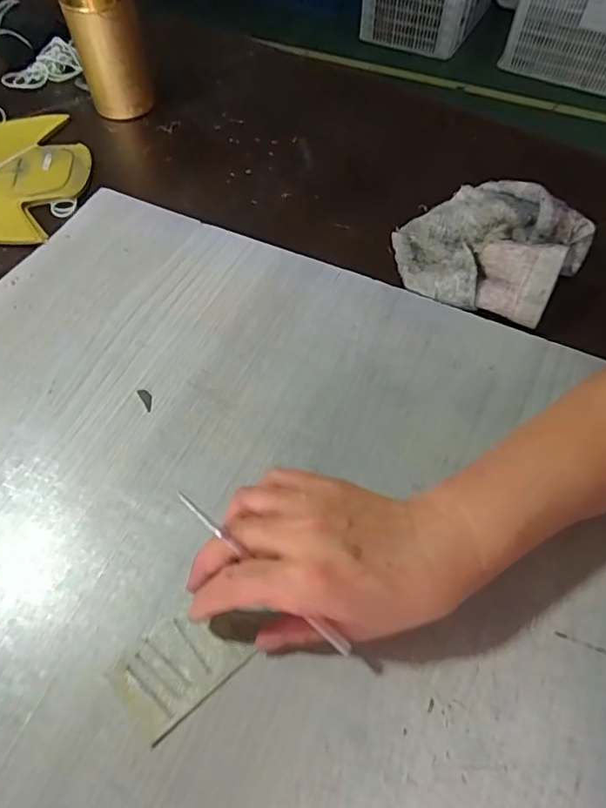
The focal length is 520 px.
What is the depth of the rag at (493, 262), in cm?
44.7
